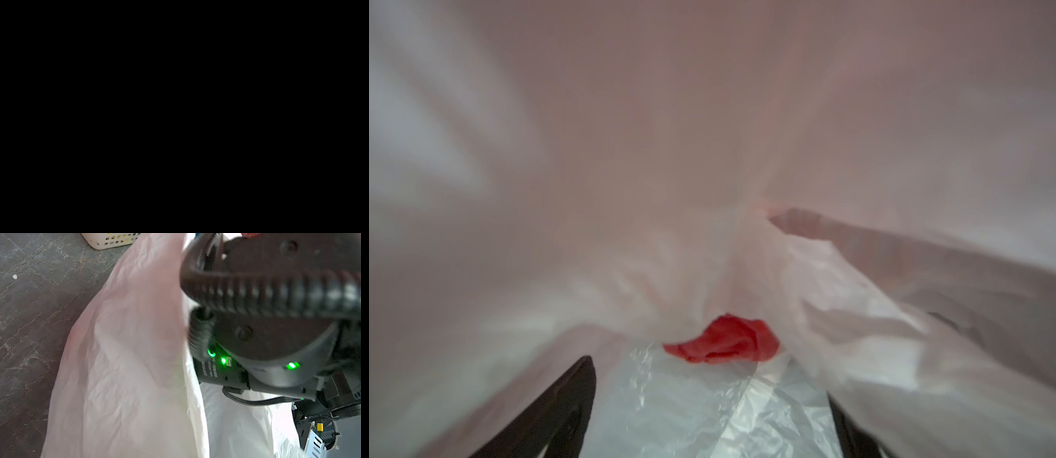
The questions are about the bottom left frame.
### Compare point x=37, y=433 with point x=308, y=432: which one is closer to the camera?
Point x=37, y=433.

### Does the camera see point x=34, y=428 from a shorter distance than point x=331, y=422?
Yes.

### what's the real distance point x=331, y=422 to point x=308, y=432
2.8 inches.

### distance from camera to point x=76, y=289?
14.5 inches.

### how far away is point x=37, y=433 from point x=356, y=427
23.3 inches.

